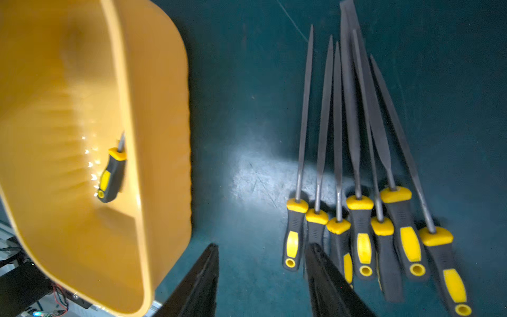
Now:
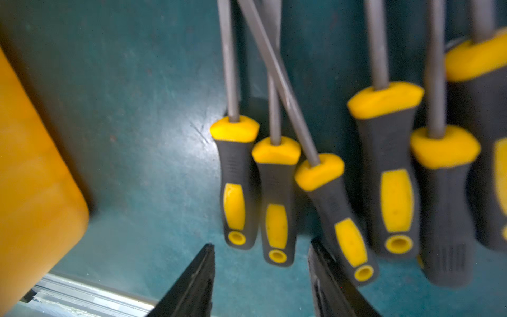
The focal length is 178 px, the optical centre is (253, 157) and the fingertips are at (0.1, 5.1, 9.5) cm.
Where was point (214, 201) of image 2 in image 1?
[272, 238]
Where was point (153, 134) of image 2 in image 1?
[246, 199]
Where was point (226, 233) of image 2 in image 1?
[284, 260]
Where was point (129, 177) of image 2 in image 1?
[224, 218]
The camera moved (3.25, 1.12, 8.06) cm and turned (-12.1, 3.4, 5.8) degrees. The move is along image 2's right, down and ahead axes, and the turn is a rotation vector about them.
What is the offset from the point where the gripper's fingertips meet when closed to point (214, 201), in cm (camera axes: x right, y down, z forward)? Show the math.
Match in image 1: (272, 238)
Lens distortion: small
With the camera's turn undone = (272, 238) rotated by (12.1, -3.4, -5.8) degrees = (266, 194)
Parallax in x = 266 - 214 = 52 px
Pixels from centre = 266 - 253 = 13 px
Depth = (focal length * move right - pixels from centre * move ahead) / parallax = (178 * 3.25 - 13 * 8.06) / 52 = (578.5 - 104.78) / 52 = 473.72 / 52 = 9.1 cm
Right of the camera = (x - centre x) * depth / focal length = (214 - 253) * 9.1 / 178 = -2.0 cm
Down from the camera = (y - centre y) * depth / focal length = (201 - 157) * 9.1 / 178 = 2.2 cm
Offset = (right, down, depth) - fingertips = (-2.0, 2.2, 9.1) - (0.1, 5.1, 9.5) = (-2.1, -2.9, -0.4) cm
Would the fingertips close on that exact spot? no
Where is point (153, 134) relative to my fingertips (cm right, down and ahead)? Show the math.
Match in image 1: (246, 199)
Lens distortion: small
With the camera's turn undone = (246, 199) rotated by (12.1, -3.4, -5.8) degrees = (238, 162)
Parallax in x = 238 - 153 = 85 px
Pixels from centre = 238 - 253 = -15 px
Depth = (focal length * move right - pixels from centre * move ahead) / parallax = (178 * 3.25 - (-15) * 8.06) / 85 = (578.5 - (-120.9)) / 85 = 699.4 / 85 = 8.2 cm
Right of the camera = (x - centre x) * depth / focal length = (153 - 253) * 8.2 / 178 = -4.6 cm
Down from the camera = (y - centre y) * depth / focal length = (134 - 157) * 8.2 / 178 = -1.1 cm
Offset = (right, down, depth) - fingertips = (-4.6, -1.1, 8.2) - (0.1, 5.1, 9.5) = (-4.7, -6.2, -1.3) cm
Would the fingertips close on that exact spot? no
